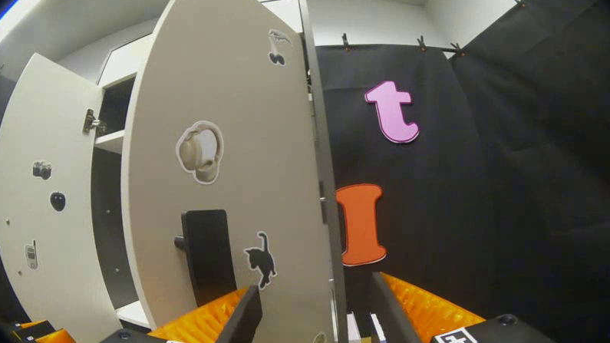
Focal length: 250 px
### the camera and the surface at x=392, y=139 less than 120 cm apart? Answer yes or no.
yes

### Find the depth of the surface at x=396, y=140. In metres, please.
0.819 m

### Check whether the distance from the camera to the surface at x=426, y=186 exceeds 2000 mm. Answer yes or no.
no

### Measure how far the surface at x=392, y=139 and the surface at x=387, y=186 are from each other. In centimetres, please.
19.2 cm

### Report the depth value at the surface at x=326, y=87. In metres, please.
0.878 m

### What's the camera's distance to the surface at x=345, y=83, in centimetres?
88.2 cm

